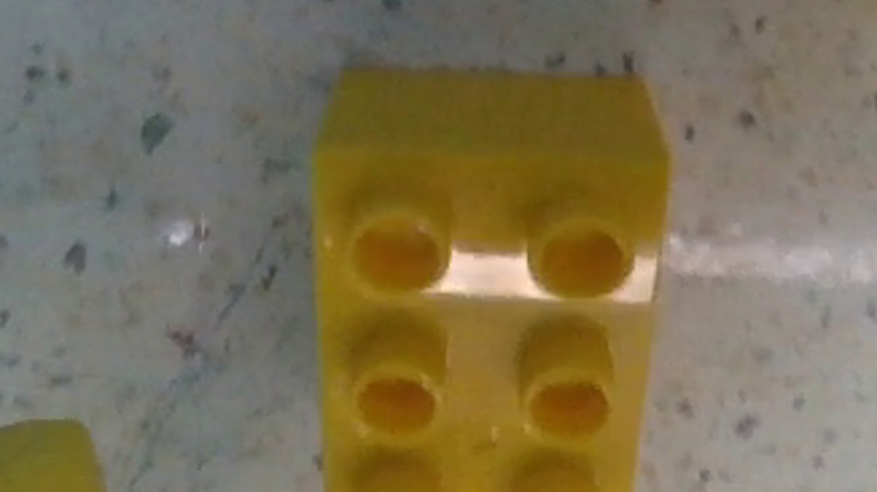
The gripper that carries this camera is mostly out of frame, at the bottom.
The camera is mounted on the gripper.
How should the jaws travel relative to themselves to get to the yellow lego at (490, 348) (cm)? Don't use digits. -> one centimetre left, one centimetre up and one centimetre forward
